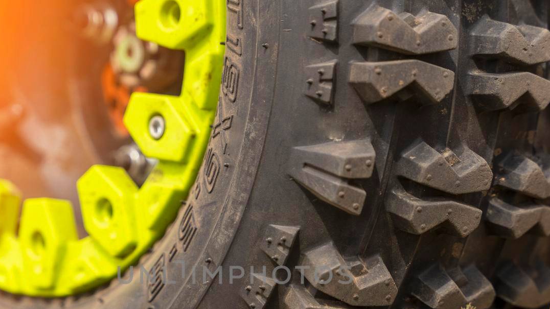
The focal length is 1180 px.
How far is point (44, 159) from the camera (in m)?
1.050
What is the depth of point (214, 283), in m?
0.737
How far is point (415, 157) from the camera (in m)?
0.685
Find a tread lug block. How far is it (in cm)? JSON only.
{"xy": [400, 81], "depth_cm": 66.3}
